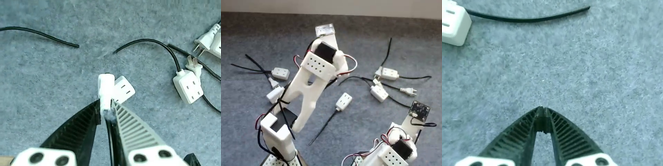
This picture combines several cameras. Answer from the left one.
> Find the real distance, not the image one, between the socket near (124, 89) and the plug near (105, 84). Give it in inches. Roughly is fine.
around 4 inches
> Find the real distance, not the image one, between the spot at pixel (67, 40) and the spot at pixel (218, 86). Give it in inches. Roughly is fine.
around 10 inches
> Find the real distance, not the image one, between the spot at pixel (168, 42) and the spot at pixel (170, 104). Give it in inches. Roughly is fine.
around 4 inches
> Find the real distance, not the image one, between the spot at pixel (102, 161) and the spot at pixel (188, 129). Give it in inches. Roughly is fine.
around 7 inches
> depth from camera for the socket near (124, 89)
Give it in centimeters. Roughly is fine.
around 23 centimeters
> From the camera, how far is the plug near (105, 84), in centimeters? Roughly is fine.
around 13 centimeters
